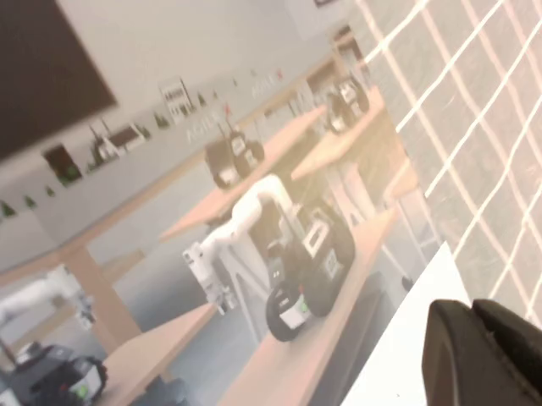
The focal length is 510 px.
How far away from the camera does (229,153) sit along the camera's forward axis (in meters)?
0.242

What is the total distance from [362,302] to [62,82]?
189mm

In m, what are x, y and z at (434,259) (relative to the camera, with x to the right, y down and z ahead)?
(0.112, 0.030, 0.347)

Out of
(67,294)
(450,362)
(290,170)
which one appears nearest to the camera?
(450,362)

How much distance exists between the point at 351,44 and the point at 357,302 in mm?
158

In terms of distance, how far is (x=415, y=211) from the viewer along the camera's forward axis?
13.36 inches

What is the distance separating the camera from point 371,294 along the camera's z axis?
296 millimetres

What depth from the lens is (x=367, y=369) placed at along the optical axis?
0.933ft

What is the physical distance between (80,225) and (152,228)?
0.095 feet

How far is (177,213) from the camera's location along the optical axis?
21.9 cm

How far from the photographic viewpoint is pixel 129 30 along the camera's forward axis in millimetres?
218

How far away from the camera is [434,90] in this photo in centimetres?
37.0

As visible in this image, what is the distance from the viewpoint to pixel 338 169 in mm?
293

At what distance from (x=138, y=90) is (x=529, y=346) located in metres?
0.178

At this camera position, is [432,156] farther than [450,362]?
Yes

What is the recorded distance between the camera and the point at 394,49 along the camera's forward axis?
34.6 cm

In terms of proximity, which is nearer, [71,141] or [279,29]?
[71,141]

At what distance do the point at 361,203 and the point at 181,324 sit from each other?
13.7 centimetres

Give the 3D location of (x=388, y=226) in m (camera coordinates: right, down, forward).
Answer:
(0.074, 0.007, 0.316)

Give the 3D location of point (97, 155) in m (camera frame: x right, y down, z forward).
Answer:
(-0.066, -0.023, 0.201)

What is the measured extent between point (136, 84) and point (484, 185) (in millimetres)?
291

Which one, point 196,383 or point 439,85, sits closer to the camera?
point 196,383

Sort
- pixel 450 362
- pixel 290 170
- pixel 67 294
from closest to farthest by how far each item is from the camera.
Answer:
pixel 450 362 < pixel 67 294 < pixel 290 170
